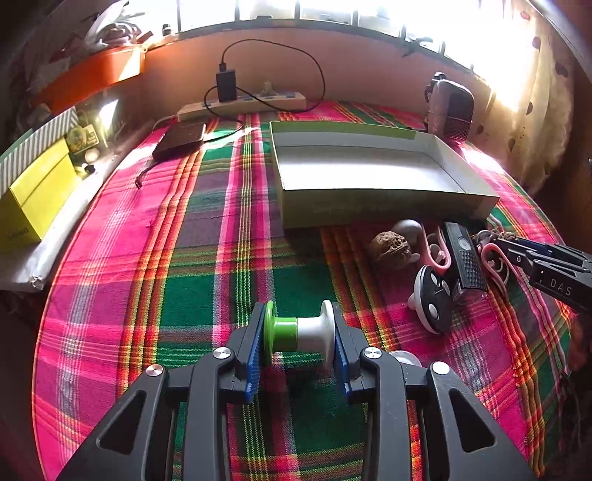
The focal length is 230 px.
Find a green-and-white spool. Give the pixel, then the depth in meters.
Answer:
[302,333], 0.098 meters

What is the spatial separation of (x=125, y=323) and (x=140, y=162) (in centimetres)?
24.3

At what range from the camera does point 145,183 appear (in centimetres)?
21.7

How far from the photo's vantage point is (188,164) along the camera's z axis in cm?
23.7

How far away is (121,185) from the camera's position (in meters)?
0.218

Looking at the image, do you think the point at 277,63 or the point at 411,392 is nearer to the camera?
the point at 411,392

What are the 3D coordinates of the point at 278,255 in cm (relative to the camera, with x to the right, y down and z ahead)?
(-1.2, 0.3, 15.6)

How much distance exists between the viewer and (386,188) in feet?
0.502

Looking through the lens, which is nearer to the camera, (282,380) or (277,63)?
(282,380)

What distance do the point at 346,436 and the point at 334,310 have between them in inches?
2.68

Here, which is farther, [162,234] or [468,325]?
[162,234]

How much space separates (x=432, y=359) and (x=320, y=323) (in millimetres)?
79

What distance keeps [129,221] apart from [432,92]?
0.502 m

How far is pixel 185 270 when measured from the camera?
145 mm

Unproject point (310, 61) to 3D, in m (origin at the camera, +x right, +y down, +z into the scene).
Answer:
(0.036, -0.447, 0.399)

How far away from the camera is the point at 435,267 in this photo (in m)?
0.133

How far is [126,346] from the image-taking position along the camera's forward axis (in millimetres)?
105

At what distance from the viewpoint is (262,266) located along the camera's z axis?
0.149 m
